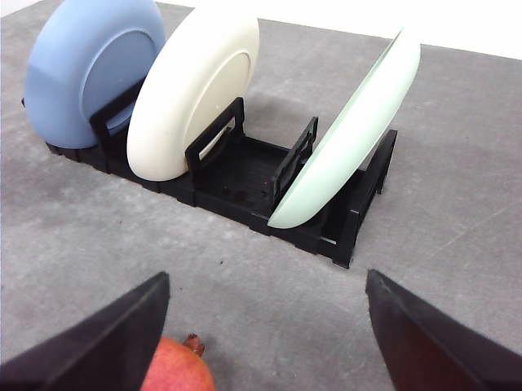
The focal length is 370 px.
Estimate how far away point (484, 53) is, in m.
0.602
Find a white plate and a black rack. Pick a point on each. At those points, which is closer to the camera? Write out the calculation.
White plate: pixel (354, 133), depth ≈ 23.1 cm
Black rack: pixel (240, 182), depth ≈ 41.6 cm
Comparison: 23.1 < 41.6
Answer: white plate
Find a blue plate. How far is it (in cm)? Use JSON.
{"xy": [96, 46], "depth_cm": 34.4}
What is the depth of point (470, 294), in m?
0.319
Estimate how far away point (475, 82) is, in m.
0.545
